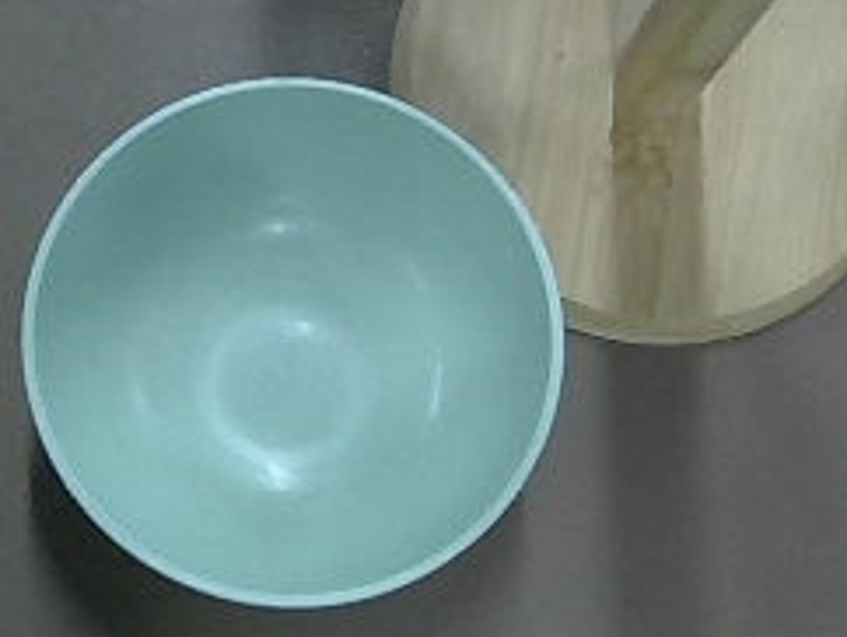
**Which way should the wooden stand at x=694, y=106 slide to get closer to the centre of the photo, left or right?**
Left.

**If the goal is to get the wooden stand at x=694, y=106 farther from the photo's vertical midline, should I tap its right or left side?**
Left.

